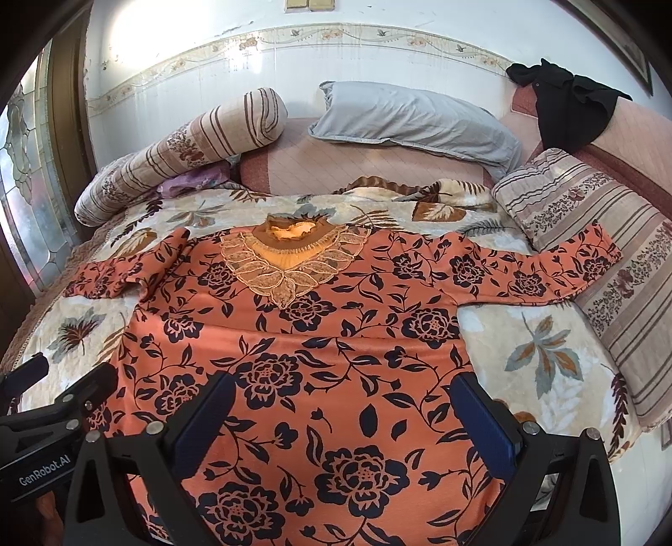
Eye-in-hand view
> depth of point column 211, row 496
Measure in millimetres. Number only.
161
> How far are point column 211, row 496 and point column 202, row 293 from each other in millimetres? Number only.
293
> Range to point column 324, row 362 in millimetres? Number only.
283
> What depth does the camera see point column 202, row 293 at in millimetres? Number only.
363
> Check which of point column 208, row 315 and point column 438, row 85 is farther from the camera.
point column 438, row 85
> Give the 3D distance separating point column 208, row 315 and point column 438, row 85. Measure in millimetres. Number only.
1051
